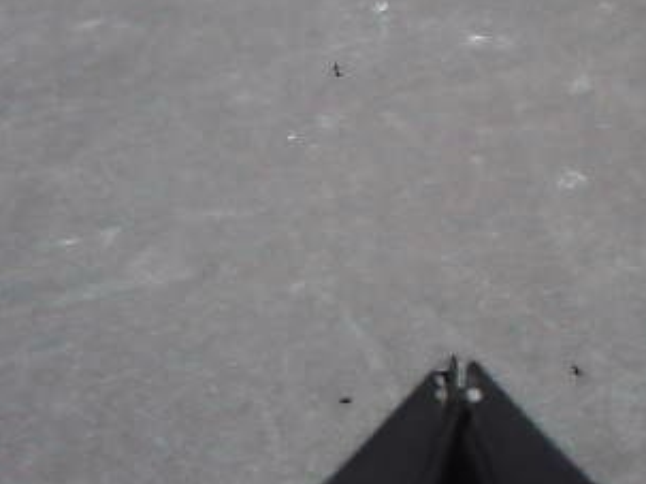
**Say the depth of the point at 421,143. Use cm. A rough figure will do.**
43 centimetres

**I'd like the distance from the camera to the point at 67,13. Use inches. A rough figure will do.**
26 inches

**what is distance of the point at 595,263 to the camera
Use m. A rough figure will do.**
0.34 metres

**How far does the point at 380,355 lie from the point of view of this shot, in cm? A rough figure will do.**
32 centimetres

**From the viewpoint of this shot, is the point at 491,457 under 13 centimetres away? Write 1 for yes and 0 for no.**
1

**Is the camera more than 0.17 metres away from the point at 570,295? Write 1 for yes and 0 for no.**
1

